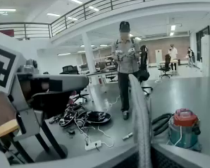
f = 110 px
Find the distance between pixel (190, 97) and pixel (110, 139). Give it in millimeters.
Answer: 1832
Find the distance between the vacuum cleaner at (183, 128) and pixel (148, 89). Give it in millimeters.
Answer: 2246
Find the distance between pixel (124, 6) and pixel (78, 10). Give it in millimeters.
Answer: 2349
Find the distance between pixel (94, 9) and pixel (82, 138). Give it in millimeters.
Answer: 5059
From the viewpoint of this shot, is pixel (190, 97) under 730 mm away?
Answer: no
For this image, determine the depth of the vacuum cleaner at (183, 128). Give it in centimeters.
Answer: 70.2
